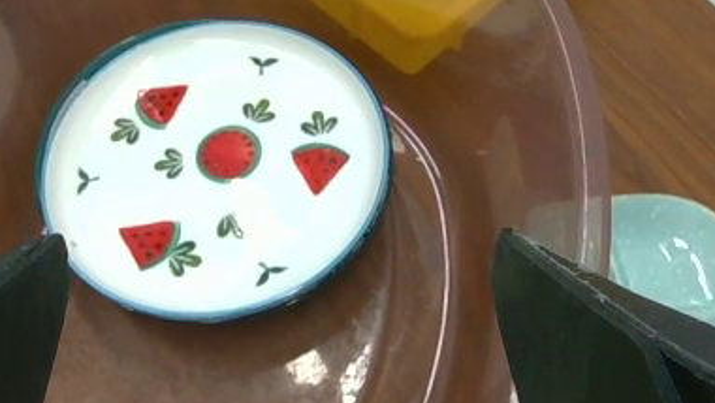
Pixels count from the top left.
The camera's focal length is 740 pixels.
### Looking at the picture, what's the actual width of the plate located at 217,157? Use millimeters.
209 millimeters

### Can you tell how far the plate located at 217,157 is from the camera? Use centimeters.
44.2 centimeters

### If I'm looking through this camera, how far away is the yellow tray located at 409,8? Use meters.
0.442 meters

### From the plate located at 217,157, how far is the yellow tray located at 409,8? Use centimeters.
14.5 centimeters

